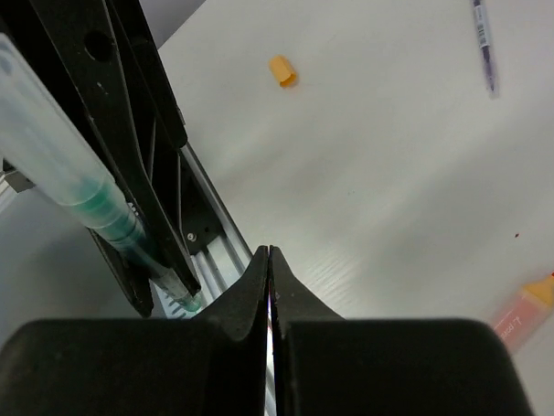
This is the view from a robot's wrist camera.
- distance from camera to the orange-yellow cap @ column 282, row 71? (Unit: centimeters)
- approximately 43.0 cm
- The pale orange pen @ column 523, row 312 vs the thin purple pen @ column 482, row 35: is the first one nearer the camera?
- yes
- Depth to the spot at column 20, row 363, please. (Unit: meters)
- approximately 0.032 m
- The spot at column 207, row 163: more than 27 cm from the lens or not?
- yes
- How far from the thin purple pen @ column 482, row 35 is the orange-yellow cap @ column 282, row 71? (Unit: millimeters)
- approximately 210 mm
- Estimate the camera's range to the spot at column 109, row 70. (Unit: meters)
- approximately 0.106 m
